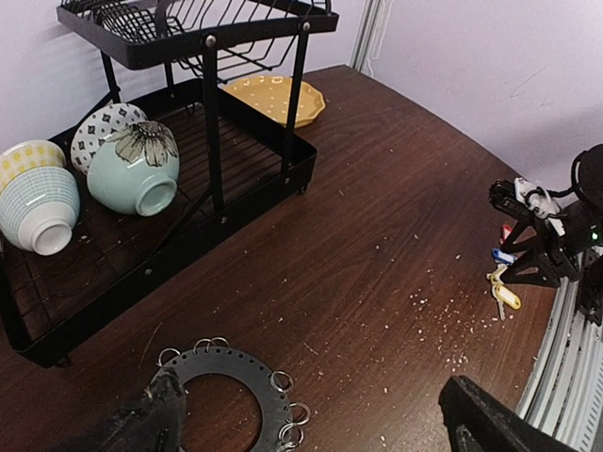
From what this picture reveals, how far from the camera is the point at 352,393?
28.5 centimetres

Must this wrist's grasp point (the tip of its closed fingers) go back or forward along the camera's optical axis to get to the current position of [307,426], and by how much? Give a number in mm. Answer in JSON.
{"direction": "forward", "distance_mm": 166}

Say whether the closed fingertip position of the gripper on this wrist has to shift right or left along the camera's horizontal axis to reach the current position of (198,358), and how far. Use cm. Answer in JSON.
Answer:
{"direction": "left", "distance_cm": 10.8}

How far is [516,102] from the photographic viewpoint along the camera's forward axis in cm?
57.3

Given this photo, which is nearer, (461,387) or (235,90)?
(461,387)

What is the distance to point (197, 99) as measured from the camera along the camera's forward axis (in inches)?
19.77

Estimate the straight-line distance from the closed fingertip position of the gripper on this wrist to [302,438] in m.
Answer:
0.206

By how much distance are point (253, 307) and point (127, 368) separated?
5.84 inches

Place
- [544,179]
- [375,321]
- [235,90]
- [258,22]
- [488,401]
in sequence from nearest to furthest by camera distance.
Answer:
[488,401]
[258,22]
[375,321]
[235,90]
[544,179]

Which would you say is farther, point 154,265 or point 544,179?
point 544,179

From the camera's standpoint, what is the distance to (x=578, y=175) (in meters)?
0.217

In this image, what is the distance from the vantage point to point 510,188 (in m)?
0.294

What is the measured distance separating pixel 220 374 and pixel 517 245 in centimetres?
37.9

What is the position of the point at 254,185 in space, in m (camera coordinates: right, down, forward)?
(-0.075, -0.068, 0.421)

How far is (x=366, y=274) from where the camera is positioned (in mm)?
375

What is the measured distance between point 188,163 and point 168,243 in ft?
0.640

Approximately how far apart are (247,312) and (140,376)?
0.130 m

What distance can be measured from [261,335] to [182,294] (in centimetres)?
9.7

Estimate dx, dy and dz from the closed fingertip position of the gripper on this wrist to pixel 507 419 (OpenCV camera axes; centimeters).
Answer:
(4.8, -0.6, -3.4)

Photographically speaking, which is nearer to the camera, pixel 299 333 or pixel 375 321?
pixel 299 333

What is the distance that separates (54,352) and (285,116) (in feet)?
1.625

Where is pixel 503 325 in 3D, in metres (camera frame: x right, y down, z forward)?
(0.257, 0.120, 0.358)

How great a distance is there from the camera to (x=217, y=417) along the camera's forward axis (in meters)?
0.250

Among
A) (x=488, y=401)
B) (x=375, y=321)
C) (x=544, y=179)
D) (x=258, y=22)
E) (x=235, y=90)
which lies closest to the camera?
(x=488, y=401)

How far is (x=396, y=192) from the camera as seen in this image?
1.565ft

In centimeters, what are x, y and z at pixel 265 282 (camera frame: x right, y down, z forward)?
(-5.0, 5.1, 34.7)

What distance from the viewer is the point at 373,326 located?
1.098 feet
